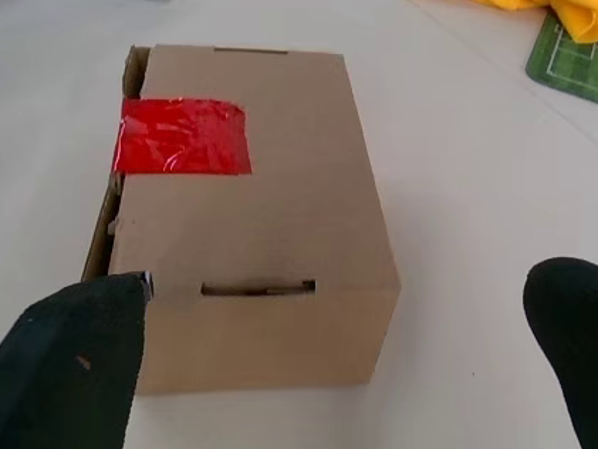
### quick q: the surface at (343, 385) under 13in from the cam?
yes

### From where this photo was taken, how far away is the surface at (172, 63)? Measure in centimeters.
24.0cm

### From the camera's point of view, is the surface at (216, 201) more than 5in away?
yes

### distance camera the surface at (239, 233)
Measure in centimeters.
17.2cm

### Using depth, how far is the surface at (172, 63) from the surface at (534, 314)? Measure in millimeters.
192mm

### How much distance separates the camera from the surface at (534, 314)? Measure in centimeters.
9.4cm

